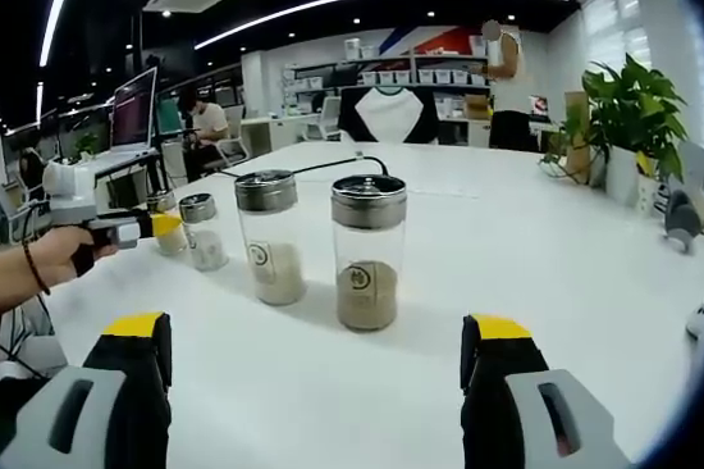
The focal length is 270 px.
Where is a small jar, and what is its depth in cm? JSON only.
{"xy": [265, 194], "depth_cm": 21.1}
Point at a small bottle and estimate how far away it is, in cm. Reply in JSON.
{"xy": [172, 242], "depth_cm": 34.2}
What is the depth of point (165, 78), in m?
1.655
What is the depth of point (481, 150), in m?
0.880
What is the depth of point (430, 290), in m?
0.242
